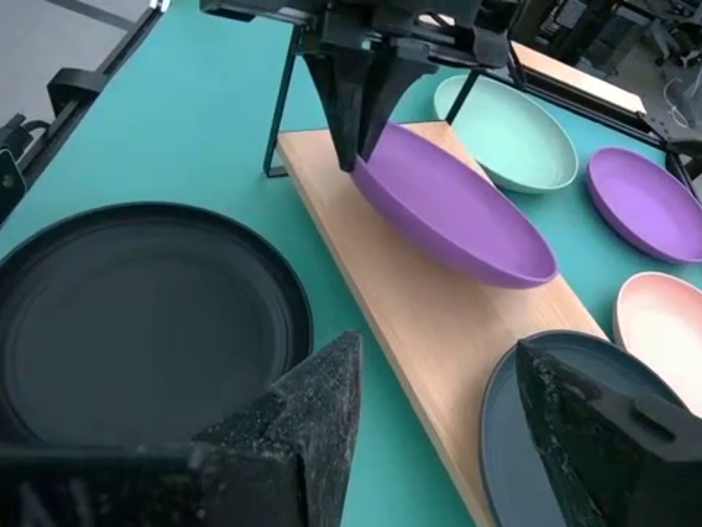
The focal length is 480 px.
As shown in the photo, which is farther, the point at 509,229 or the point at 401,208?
the point at 509,229

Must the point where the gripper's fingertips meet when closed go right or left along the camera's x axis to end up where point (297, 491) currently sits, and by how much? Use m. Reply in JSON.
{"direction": "left", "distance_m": 0.026}

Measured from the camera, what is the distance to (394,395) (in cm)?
34.2

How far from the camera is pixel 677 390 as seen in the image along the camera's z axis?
425 mm

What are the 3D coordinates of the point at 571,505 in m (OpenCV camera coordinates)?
(0.037, 0.041, 0.077)

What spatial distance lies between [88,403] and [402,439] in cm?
19.6

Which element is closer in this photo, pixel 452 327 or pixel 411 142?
pixel 452 327

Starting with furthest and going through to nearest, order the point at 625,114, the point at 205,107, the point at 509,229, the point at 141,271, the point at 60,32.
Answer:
1. the point at 60,32
2. the point at 625,114
3. the point at 205,107
4. the point at 509,229
5. the point at 141,271

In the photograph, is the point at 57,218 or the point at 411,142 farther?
the point at 411,142

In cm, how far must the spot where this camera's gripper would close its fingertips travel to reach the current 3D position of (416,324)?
23.0

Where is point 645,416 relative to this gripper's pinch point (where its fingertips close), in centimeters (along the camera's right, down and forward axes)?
(2.2, 0.2, -4.5)

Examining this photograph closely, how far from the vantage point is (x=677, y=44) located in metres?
3.396

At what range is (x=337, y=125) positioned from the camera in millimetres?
294

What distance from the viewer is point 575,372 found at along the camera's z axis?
7.8 centimetres

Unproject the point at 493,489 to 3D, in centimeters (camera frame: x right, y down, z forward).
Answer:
(8.1, 12.9, 26.2)

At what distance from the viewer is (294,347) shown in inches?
13.03

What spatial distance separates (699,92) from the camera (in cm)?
329.5

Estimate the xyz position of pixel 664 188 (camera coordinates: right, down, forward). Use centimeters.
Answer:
(42.9, -10.3, 61.1)

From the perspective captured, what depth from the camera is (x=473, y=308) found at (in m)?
0.359

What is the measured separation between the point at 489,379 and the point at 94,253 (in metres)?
0.278

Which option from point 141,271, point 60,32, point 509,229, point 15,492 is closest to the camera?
point 15,492

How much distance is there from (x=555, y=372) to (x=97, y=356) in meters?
0.293

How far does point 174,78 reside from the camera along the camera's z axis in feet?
1.521

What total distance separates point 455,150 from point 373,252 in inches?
6.82

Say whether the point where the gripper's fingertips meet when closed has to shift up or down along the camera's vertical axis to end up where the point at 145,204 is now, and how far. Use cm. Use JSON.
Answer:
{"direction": "up", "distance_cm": 6.1}

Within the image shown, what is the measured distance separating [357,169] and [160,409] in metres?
0.190

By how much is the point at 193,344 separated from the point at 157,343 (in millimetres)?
22
